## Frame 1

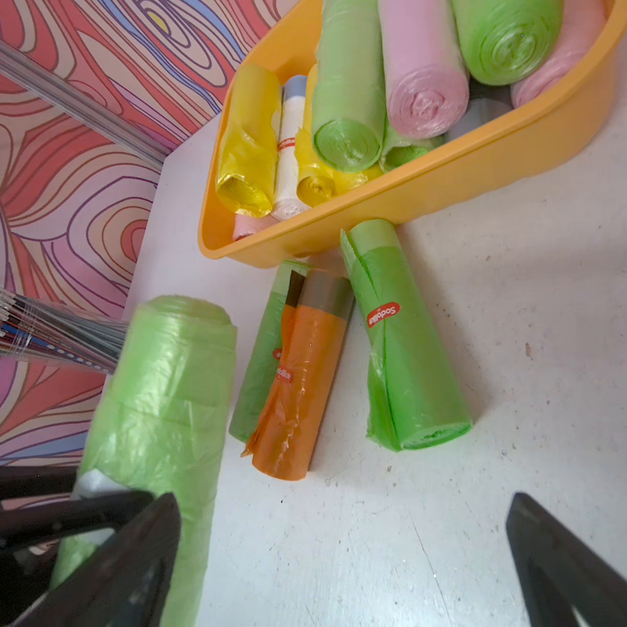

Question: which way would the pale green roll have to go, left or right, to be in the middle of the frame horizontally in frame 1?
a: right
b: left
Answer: a

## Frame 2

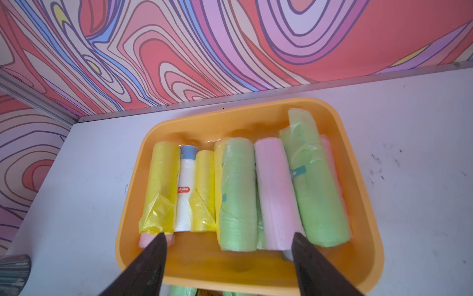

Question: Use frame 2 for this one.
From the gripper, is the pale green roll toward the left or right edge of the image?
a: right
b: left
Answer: a

